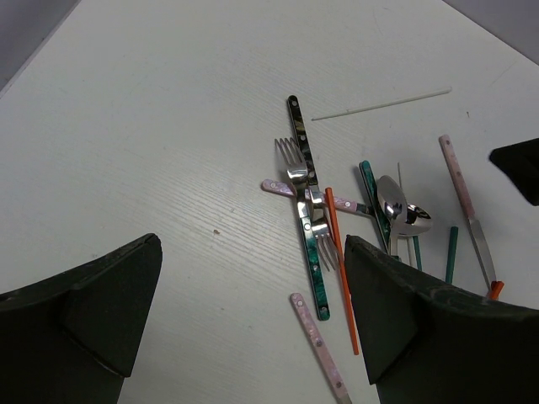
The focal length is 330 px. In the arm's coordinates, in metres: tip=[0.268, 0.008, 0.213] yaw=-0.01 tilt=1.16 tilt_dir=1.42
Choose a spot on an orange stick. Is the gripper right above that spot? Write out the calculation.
Orange stick: at (330, 202)
Where the gripper would land: (200, 269)
Error right in the picture ≈ 0.140 m
Error up in the picture ≈ 0.076 m
Picture right, in the arm's axes = (cos(yaw), sin(yaw)) = (cos(-0.01), sin(-0.01)) = (1.000, -0.010)
Picture up, in the arm's axes = (-sin(yaw), cos(yaw)) = (0.010, 1.000)
Move = error right × picture right + error up × picture up = 0.140 × (1.000, -0.010) + 0.076 × (0.010, 1.000) = (0.141, 0.075) m
Goal = tip + move = (0.268, 0.008) + (0.141, 0.075) = (0.409, 0.083) m
Length of the move = √(0.141² + 0.075²) = 0.160 m
Lined up (within 0.02 m)? 0.160 ≥ 0.02, so no
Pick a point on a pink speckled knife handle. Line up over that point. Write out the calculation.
Pink speckled knife handle: at (456, 172)
Where the gripper would land: (200, 269)
Error right in the picture ≈ 0.333 m
Error up in the picture ≈ 0.134 m
Picture right, in the arm's axes = (cos(yaw), sin(yaw)) = (cos(-0.01), sin(-0.01)) = (1.000, -0.010)
Picture up, in the arm's axes = (-sin(yaw), cos(yaw)) = (0.010, 1.000)
Move = error right × picture right + error up × picture up = 0.333 × (1.000, -0.010) + 0.134 × (0.010, 1.000) = (0.334, 0.131) m
Goal = tip + move = (0.268, 0.008) + (0.334, 0.131) = (0.602, 0.139) m
Length of the move = √(0.334² + 0.131²) = 0.359 m
Already lined up (within 0.02 m)? 0.359 ≥ 0.02, so no
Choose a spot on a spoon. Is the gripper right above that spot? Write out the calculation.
Spoon: at (392, 198)
Where the gripper would land: (200, 269)
Error right in the picture ≈ 0.217 m
Error up in the picture ≈ 0.085 m
Picture right, in the arm's axes = (cos(yaw), sin(yaw)) = (cos(-0.01), sin(-0.01)) = (1.000, -0.010)
Picture up, in the arm's axes = (-sin(yaw), cos(yaw)) = (0.010, 1.000)
Move = error right × picture right + error up × picture up = 0.217 × (1.000, -0.010) + 0.085 × (0.010, 1.000) = (0.218, 0.083) m
Goal = tip + move = (0.268, 0.008) + (0.218, 0.083) = (0.486, 0.091) m
Length of the move = √(0.218² + 0.083²) = 0.233 m
Lined up (within 0.02 m)? 0.233 ≥ 0.02, so no
